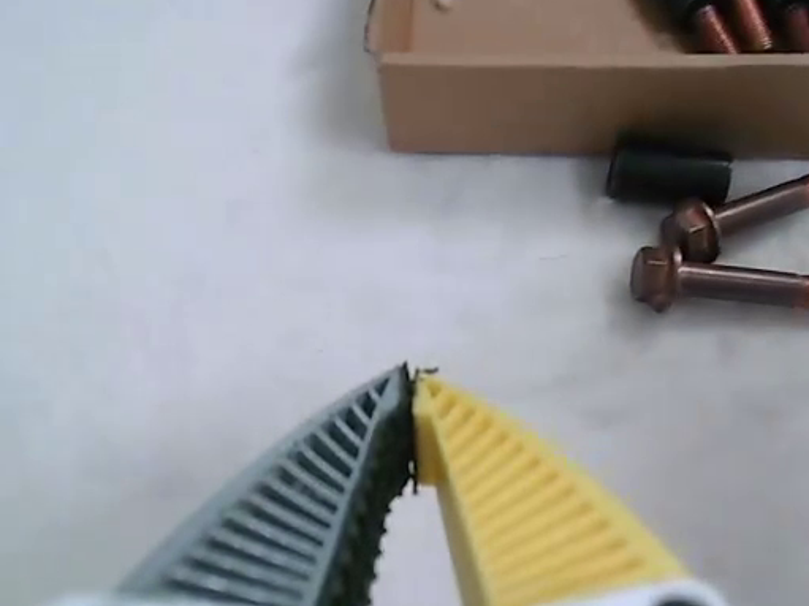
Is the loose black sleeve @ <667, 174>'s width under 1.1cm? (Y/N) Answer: N
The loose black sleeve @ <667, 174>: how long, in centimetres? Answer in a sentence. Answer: The overall length of the loose black sleeve @ <667, 174> works out to 4.7cm.
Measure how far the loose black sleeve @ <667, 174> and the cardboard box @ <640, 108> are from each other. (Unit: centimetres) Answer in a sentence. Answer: The vector from the loose black sleeve @ <667, 174> to the cardboard box @ <640, 108> has a length of 2.9cm.
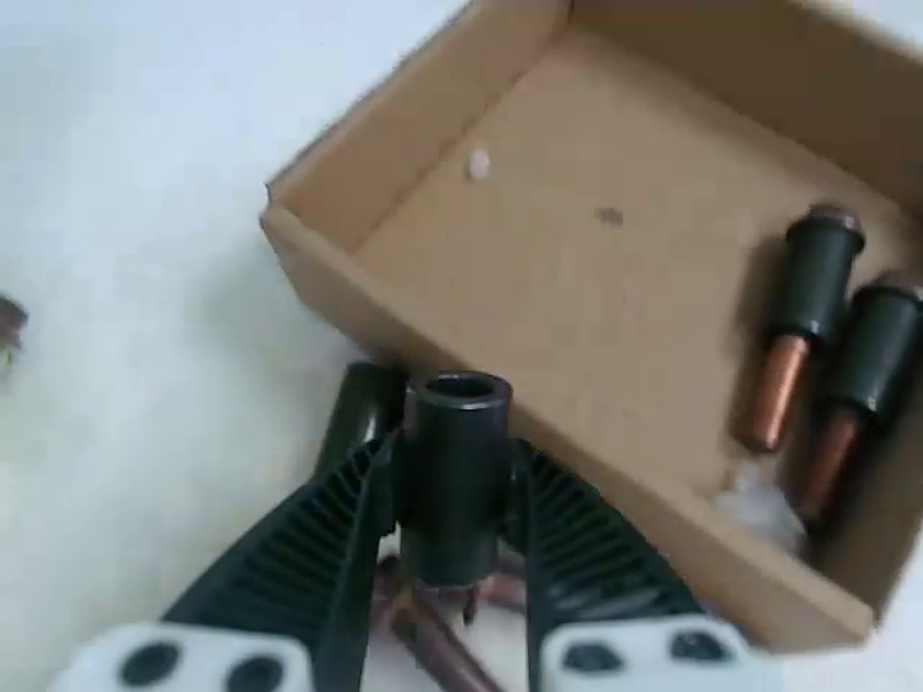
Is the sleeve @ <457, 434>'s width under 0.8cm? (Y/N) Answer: N
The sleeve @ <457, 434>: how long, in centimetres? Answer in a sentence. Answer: The overall length of the sleeve @ <457, 434> works out to 4.0cm.
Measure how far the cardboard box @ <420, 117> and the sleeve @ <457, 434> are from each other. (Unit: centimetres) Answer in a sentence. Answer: The vector from the cardboard box @ <420, 117> to the sleeve @ <457, 434> has a length of 12.0cm.
